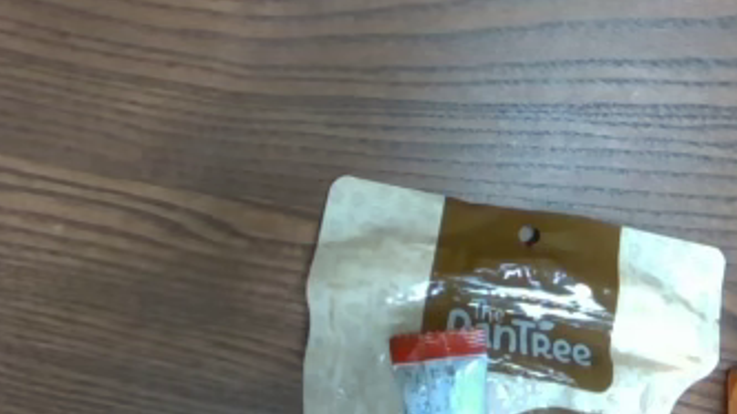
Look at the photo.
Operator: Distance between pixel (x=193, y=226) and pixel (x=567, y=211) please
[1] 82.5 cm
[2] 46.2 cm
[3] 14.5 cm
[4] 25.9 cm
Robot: 3
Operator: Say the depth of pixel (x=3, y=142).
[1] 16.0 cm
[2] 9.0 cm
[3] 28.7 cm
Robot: 3
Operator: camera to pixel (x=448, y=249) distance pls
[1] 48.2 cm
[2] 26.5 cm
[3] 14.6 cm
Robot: 2
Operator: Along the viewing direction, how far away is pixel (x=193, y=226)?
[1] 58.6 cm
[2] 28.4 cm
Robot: 2
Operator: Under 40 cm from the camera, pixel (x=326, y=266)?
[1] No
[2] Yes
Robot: 2
